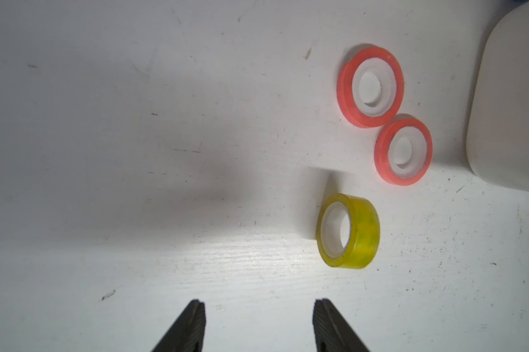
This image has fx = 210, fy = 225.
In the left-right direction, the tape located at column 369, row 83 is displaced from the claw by 84 mm right.
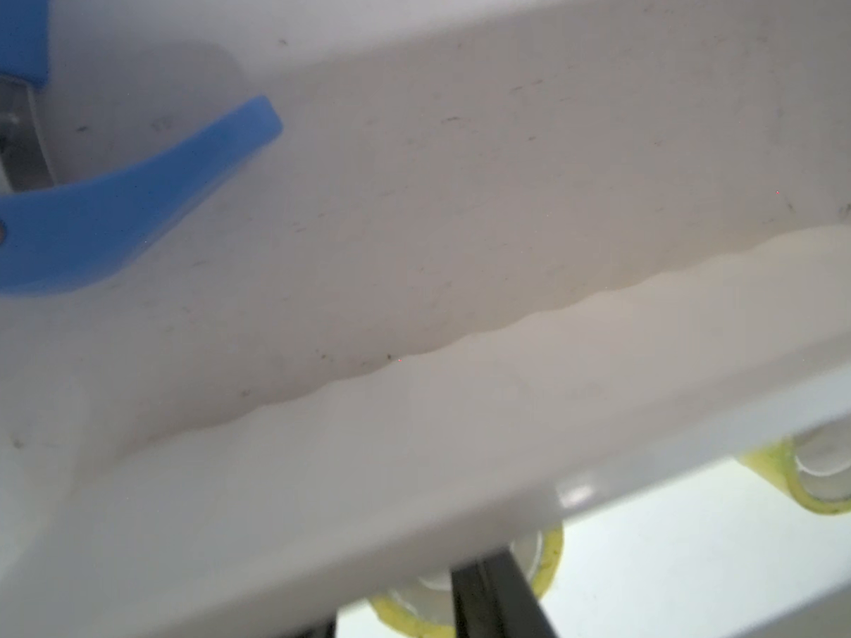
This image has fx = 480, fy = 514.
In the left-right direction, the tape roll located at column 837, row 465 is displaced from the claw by 109 mm right.
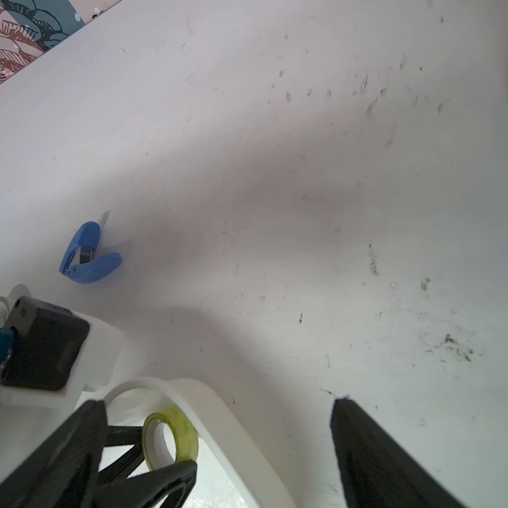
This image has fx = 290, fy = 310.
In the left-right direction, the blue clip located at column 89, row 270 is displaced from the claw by 124 mm left.
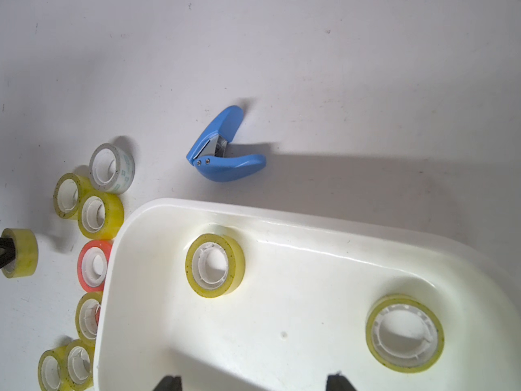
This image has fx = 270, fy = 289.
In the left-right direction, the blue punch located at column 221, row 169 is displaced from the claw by 25 mm left.
